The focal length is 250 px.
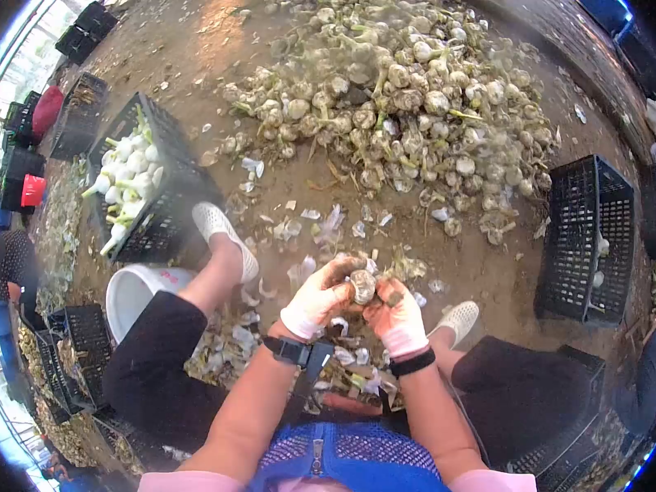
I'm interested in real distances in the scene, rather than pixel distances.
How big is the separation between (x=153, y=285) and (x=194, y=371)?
0.902ft

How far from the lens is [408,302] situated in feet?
1.170

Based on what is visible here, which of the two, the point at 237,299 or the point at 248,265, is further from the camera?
the point at 237,299

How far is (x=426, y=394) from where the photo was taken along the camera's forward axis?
287 mm

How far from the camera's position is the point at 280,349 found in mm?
331

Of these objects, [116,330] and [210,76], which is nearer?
[116,330]

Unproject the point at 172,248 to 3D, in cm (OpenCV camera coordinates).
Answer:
(-45.1, 0.8, 62.8)

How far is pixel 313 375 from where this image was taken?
1.148 ft

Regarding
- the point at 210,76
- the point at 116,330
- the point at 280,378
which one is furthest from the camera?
the point at 210,76

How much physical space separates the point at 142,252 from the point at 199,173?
0.880ft

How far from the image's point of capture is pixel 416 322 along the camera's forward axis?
1.110 feet

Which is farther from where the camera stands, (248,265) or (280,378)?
(248,265)

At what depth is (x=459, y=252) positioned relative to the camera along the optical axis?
0.588 meters

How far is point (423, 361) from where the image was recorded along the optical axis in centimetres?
30.9

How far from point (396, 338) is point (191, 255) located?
67.0 cm

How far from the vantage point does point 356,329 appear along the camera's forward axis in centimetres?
59.2

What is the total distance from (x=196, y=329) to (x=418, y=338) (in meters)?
0.407

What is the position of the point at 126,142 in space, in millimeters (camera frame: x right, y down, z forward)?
(-559, -288, 483)

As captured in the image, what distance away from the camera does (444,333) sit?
0.532 meters

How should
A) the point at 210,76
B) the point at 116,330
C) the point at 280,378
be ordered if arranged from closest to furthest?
1. the point at 280,378
2. the point at 116,330
3. the point at 210,76

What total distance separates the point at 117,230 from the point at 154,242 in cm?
11.6

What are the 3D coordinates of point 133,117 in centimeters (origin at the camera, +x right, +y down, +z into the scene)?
(-61.2, -40.6, 53.3)

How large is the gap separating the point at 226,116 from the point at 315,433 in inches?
32.17
